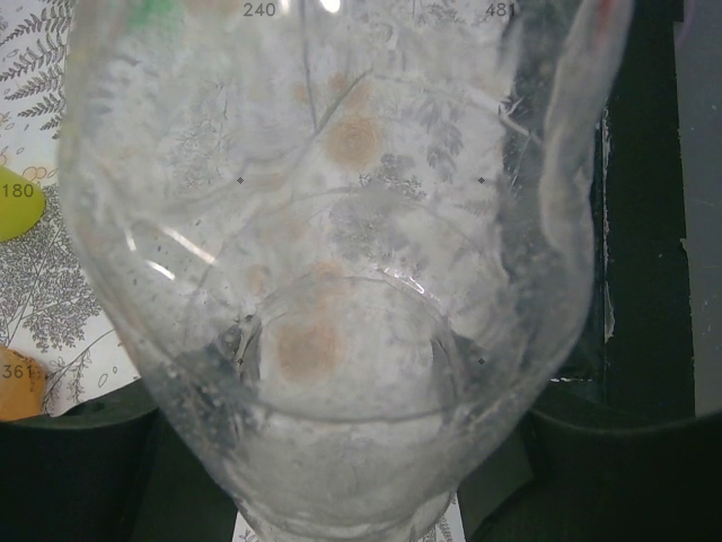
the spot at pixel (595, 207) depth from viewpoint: 30.3 centimeters
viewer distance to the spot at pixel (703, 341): 28.0 centimeters
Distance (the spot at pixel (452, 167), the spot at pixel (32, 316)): 29.5 centimeters
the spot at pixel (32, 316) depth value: 27.8 centimeters
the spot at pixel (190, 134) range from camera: 31.6 centimeters
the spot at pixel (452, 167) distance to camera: 31.3 centimeters
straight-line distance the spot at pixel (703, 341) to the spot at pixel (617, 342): 5.6 centimeters
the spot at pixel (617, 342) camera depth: 27.9 centimeters
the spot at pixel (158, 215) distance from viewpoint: 29.5 centimeters
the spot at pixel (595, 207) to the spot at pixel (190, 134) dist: 28.9 centimeters
